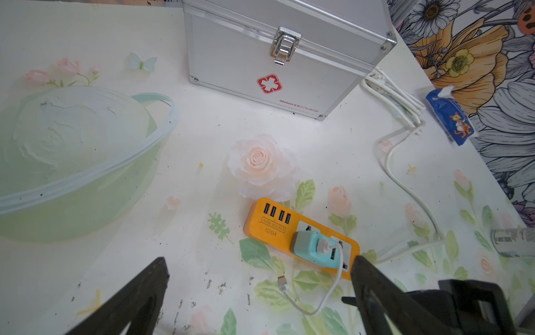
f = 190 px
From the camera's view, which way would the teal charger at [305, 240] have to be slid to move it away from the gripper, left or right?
Right.

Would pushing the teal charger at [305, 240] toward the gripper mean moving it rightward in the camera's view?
No.

